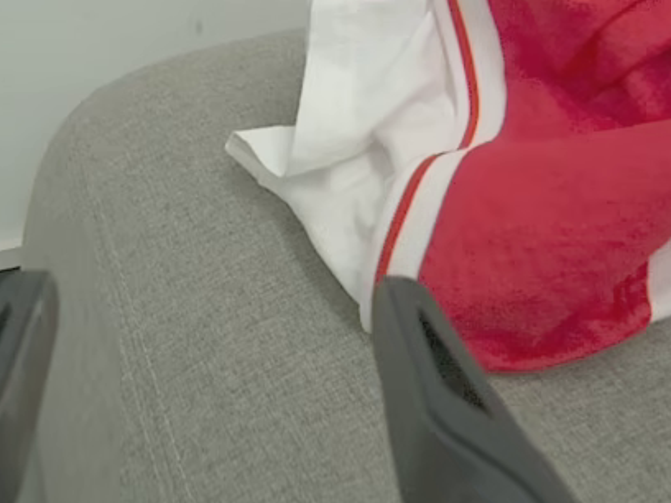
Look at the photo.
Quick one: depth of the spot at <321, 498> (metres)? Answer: I'd say 0.213 metres.
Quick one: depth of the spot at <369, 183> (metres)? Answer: I'd say 0.263 metres.
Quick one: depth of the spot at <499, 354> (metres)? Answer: I'd say 0.231 metres.
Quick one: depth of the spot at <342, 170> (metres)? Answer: I'd say 0.273 metres.
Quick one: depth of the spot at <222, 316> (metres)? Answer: I'd say 0.266 metres.
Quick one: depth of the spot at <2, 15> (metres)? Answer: I'd say 0.593 metres.
